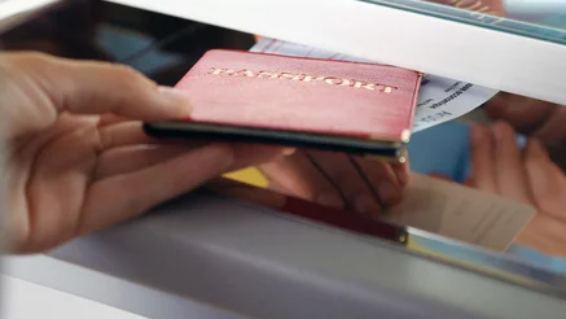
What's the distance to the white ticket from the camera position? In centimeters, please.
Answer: 52.8 cm
